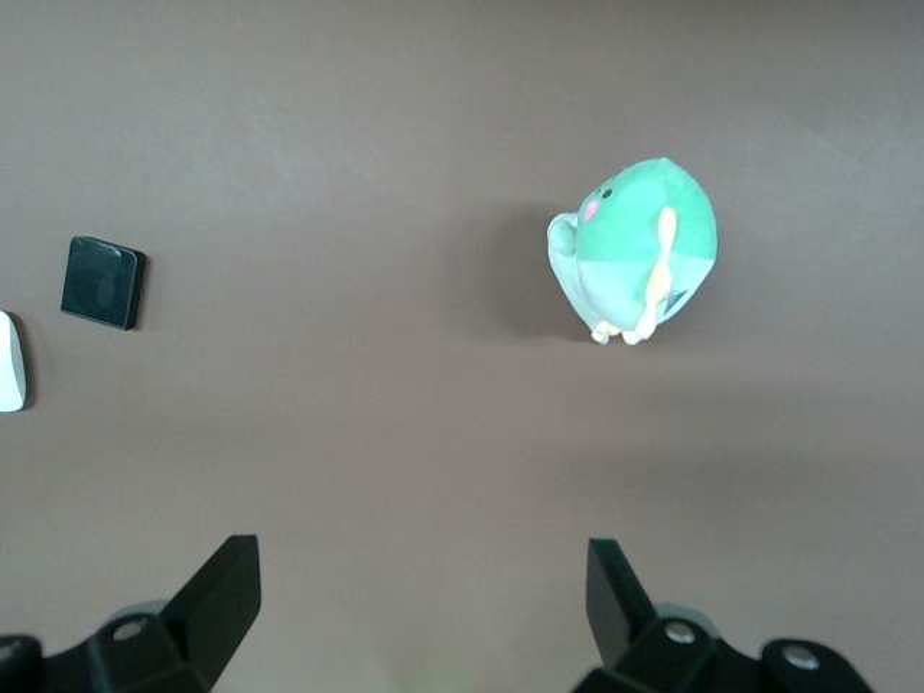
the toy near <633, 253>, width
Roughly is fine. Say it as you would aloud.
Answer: eleven centimetres
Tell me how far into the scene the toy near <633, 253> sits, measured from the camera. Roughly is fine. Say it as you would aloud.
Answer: forty centimetres
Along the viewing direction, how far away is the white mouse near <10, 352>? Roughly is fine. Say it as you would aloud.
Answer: fifty-nine centimetres
